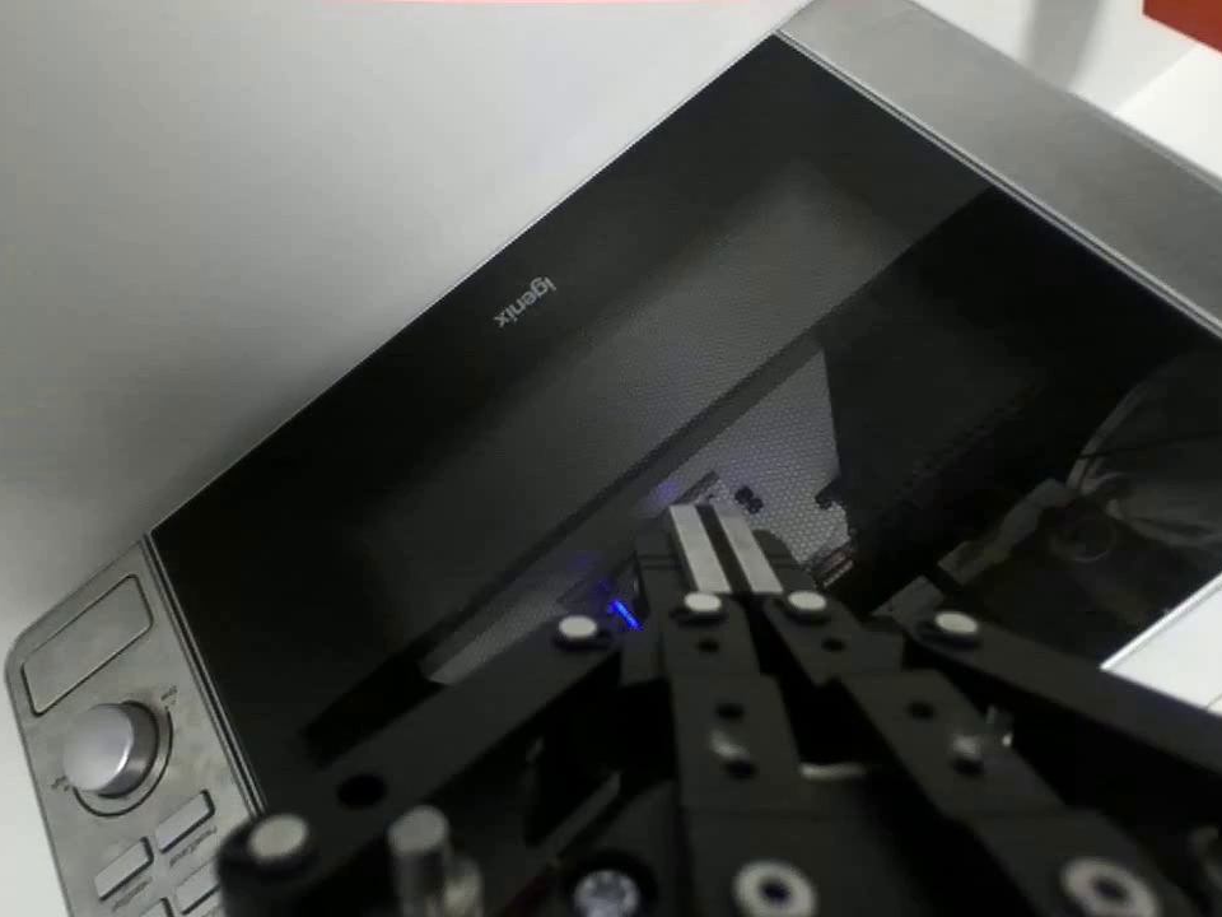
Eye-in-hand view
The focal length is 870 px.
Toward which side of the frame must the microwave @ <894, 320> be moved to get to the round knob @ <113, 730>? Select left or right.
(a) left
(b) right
(a)
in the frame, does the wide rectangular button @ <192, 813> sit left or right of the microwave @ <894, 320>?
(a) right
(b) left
(b)
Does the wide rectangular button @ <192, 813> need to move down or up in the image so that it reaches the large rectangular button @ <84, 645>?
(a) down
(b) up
(b)
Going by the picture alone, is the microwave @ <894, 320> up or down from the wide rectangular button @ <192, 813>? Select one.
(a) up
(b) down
(a)
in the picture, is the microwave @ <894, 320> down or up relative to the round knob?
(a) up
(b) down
(a)
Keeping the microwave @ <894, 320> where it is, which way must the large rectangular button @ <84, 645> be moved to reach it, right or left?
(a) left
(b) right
(b)
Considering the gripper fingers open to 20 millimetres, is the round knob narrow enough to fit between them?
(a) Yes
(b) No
(b)
